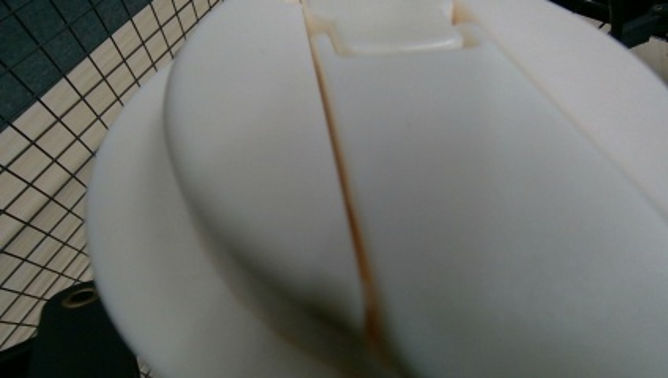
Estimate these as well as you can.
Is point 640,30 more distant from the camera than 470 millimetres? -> No
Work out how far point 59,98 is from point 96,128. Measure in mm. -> 50 millimetres
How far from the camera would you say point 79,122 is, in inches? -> 10.8 inches
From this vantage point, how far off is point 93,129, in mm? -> 271 millimetres
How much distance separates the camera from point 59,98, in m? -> 0.284 metres
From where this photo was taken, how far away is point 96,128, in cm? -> 27.2 centimetres
